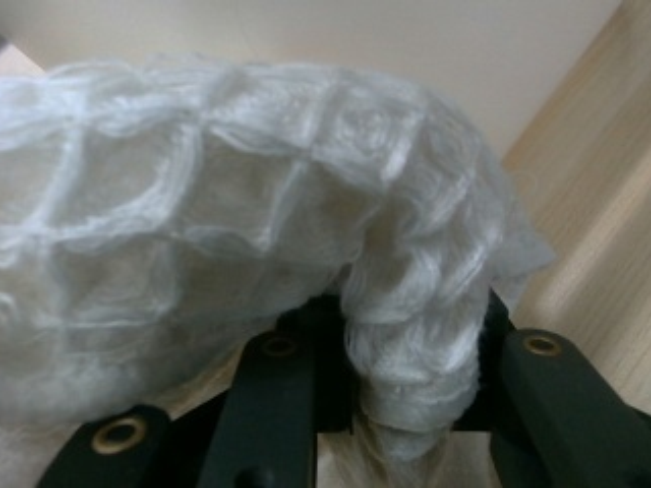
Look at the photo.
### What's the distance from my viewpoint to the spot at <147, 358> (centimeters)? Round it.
6cm

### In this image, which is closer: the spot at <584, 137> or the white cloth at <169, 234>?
The white cloth at <169, 234>

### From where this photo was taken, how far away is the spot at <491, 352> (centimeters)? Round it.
8cm

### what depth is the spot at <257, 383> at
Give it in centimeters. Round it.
6cm

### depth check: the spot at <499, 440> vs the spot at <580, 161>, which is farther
The spot at <580, 161>

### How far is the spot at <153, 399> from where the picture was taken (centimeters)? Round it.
7cm

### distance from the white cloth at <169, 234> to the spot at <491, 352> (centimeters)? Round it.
6cm

